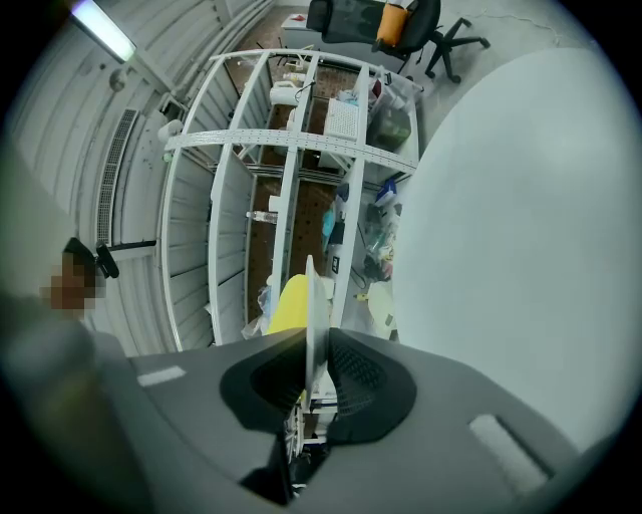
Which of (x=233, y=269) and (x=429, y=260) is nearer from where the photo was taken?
(x=429, y=260)

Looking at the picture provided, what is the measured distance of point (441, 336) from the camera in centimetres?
16.2

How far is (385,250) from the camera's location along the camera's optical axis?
3.471 feet

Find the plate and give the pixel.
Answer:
(310,301)

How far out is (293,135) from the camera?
0.760 m

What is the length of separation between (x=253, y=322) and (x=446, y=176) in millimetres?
1324

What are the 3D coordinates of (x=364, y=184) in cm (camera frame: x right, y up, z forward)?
(40.8, 69.0, 137.4)

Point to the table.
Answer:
[522, 221]

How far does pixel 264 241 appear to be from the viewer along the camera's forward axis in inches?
57.23

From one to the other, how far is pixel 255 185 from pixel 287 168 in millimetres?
704

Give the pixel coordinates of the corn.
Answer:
(286, 304)

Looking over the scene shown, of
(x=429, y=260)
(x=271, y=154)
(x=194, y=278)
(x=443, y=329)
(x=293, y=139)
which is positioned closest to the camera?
(x=443, y=329)

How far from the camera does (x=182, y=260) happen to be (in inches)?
37.97

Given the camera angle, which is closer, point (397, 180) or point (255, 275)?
point (397, 180)

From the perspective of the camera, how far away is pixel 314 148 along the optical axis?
790 millimetres

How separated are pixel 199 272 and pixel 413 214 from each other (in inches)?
66.12

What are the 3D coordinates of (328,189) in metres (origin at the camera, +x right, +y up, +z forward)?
(0.057, 0.653, 1.437)

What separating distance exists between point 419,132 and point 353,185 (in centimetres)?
89.6

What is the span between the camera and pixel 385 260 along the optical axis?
110.1cm

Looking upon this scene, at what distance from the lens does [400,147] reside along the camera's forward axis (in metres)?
0.979
